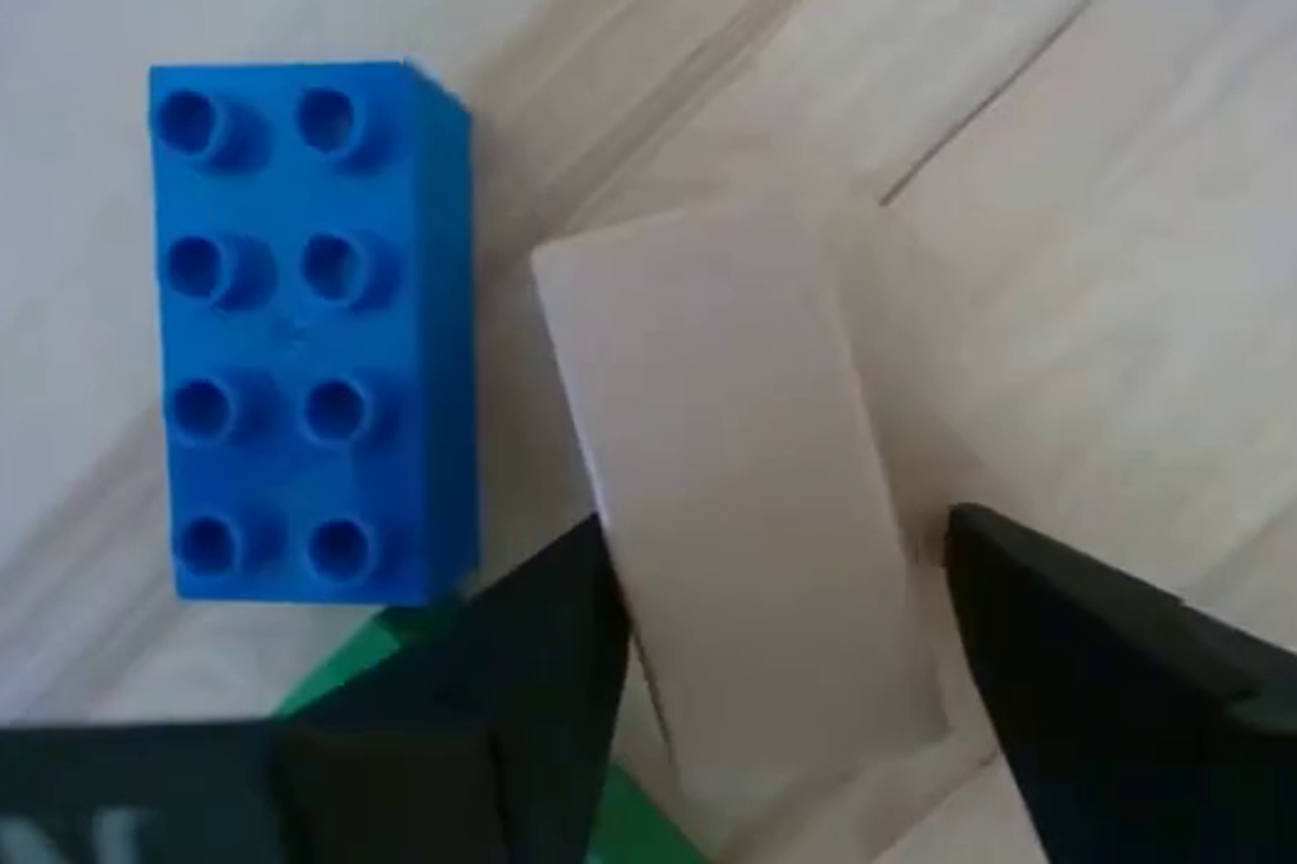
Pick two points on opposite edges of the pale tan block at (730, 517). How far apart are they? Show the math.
True span ≈ 3.0 cm
Edge pixels: (611, 551), (885, 474)
Span in pixels = sqrt((885 - 611)^2 + (551 - 474)^2) = 285 px
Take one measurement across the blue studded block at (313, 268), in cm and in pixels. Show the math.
True span ≈ 5.9 cm
Edge pixels: (308, 66), (322, 603)
Span in pixels = sqrt((322 - 308)^2 + (603 - 66)^2) = 537 px
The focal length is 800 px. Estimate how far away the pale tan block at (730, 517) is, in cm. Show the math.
Distance = focal length * true span / span in pixels = 800 * 3.0 / 285 = 8.4 cm
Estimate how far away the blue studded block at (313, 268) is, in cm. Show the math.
Distance = focal length * true span / span in pixels = 800 * 5.9 / 537 = 8.8 cm
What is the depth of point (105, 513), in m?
0.111
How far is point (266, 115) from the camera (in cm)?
8.8
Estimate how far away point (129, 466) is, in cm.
11.1
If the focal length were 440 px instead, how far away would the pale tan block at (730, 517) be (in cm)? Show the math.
Distance = focal length * true span / span in pixels = 440 * 3.0 / 285 = 4.6 cm
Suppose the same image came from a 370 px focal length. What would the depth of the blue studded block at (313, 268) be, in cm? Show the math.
Distance = focal length * true span / span in pixels = 370 * 5.9 / 537 = 4.1 cm
